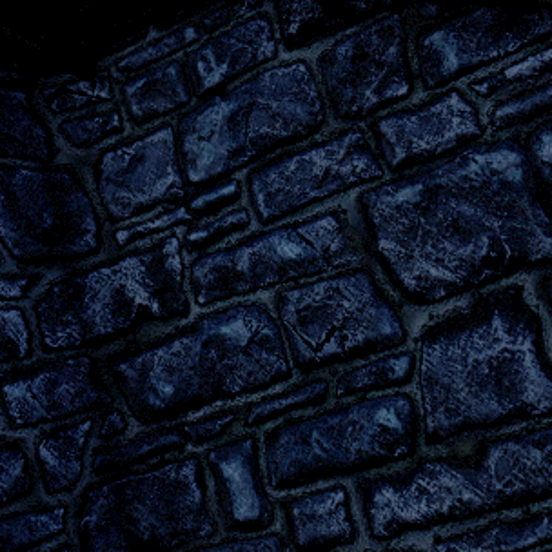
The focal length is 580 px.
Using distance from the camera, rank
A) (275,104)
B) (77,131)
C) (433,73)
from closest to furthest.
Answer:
(433,73)
(275,104)
(77,131)

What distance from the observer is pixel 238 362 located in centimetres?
411

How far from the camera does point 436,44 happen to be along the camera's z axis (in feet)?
11.5

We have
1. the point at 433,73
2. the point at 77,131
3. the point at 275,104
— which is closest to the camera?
the point at 433,73

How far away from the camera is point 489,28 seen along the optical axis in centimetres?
335

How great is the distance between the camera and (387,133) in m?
3.64

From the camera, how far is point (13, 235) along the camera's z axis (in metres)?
4.42

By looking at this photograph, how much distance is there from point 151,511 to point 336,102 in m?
3.08

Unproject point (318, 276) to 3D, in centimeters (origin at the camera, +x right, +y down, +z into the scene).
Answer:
(30, 0, 385)

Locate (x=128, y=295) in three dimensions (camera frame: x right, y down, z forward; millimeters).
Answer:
(-1050, 120, 4531)

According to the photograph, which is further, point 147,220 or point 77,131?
point 77,131

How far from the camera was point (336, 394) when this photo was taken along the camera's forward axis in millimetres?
3781

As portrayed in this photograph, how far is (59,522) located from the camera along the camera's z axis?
4055 millimetres

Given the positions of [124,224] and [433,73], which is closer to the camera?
[433,73]

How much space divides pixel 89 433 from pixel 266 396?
1.28 m

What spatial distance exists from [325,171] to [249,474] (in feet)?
6.83

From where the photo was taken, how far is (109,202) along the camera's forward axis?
4.63m

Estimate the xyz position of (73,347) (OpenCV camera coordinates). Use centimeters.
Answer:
(-139, 49, 447)

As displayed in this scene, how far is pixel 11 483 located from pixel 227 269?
179 centimetres

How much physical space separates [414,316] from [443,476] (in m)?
0.96

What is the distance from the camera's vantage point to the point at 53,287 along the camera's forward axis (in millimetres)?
4497

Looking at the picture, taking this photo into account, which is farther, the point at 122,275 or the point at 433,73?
the point at 122,275

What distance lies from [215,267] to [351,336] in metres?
1.11
